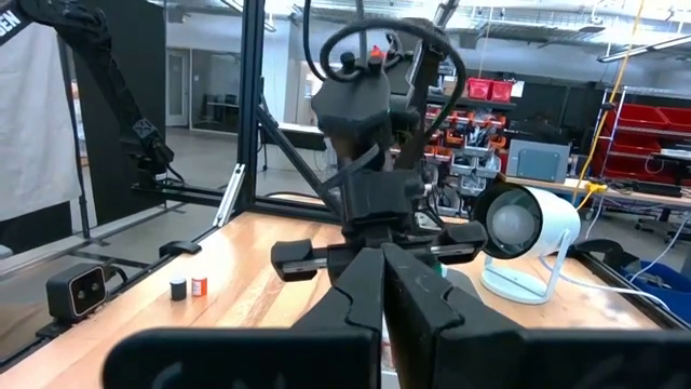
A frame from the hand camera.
**Question:** ok so the spot at pixel x=624, y=133 and the spot at pixel x=214, y=115, which one is further away from the camera in this shot
**Answer:** The spot at pixel x=214, y=115.

**Question:** Estimate how far the spot at pixel x=429, y=158 lies from the spot at pixel x=49, y=70 in the physical scene. Roughly is fine. Say it as you would aloud.
**Answer:** Two hundred thirty-three centimetres.

**Question:** Say which is nearer to the lens: the spot at pixel x=429, y=158 or the spot at pixel x=164, y=257.
**Answer:** The spot at pixel x=164, y=257.

**Question:** Could you estimate how far the spot at pixel x=387, y=260 is from the camera? Roughly is fine. Say it as you would aloud.
**Answer:** Nine centimetres.

**Question:** Which is farther from the spot the photo was taken from, the spot at pixel x=536, y=29 or the spot at pixel x=49, y=70?
**Answer:** The spot at pixel x=536, y=29.

**Question:** What's the straight distance from the spot at pixel x=387, y=260 over to the spot at pixel x=536, y=29? Roughly is fine. Say it as you would aloud.
**Answer:** Five hundred nine centimetres.

